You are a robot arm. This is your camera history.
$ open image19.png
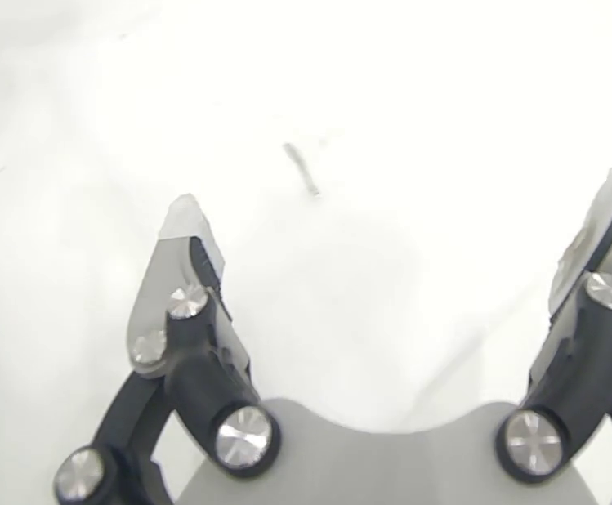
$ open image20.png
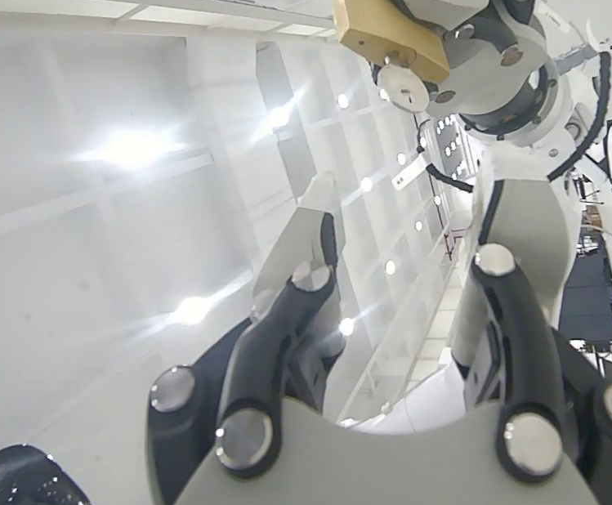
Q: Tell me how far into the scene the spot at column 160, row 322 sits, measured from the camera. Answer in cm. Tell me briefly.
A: Estimated at 360 centimetres.
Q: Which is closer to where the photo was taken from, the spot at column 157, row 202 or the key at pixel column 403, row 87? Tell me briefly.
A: It's the key at pixel column 403, row 87.
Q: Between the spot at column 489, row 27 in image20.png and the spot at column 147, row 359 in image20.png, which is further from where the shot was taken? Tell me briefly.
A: the spot at column 147, row 359 in image20.png
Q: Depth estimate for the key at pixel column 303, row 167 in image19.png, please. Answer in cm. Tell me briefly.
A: About 24 centimetres from the camera.
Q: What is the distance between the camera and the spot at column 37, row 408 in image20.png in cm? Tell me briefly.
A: I'd say 301 centimetres.
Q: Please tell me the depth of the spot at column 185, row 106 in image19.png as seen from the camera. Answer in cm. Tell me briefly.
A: Roughly 25 centimetres from the viewpoint.
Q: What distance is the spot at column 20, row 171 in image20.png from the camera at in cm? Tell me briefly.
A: Close to 275 centimetres.
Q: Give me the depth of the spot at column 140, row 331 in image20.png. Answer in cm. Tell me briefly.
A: Its depth is about 351 centimetres.
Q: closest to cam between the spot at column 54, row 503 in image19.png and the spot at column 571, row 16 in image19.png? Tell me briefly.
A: the spot at column 54, row 503 in image19.png
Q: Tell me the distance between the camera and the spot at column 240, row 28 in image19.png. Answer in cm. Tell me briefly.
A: Somewhere near 27 centimetres.
